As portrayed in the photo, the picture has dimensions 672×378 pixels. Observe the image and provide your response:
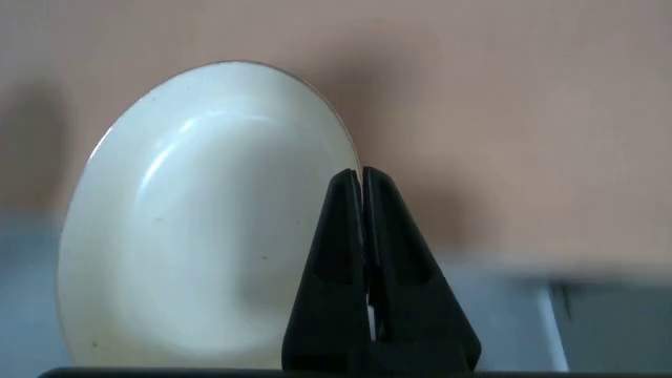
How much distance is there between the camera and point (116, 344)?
13.6cm

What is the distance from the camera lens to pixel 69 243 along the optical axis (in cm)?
14.2

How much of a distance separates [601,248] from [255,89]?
0.15 metres

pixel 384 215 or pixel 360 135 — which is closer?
pixel 384 215

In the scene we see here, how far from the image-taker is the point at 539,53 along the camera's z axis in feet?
0.56

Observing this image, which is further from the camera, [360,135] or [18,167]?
[18,167]

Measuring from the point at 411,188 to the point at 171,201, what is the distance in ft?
0.37

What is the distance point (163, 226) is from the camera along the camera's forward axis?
0.16m

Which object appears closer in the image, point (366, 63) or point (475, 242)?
point (475, 242)

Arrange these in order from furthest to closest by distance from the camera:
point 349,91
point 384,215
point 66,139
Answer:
point 66,139
point 349,91
point 384,215

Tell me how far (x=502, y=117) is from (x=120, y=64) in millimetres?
292

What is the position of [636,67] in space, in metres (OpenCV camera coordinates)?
(0.137, -0.054, 0.155)

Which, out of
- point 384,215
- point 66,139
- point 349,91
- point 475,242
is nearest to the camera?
point 384,215

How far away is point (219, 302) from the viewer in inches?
5.67

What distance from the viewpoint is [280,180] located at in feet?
0.48

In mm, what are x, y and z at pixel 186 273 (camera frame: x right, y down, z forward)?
(-65, 38, 150)

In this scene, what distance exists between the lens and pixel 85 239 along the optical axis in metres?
0.15

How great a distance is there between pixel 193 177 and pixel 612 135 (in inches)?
7.29

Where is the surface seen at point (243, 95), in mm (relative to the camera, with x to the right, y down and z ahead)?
(-40, -40, 150)

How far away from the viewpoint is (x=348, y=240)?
90mm

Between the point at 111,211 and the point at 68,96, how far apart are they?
8.01 inches

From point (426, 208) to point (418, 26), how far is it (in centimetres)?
11.3

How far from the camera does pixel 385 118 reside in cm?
18.5
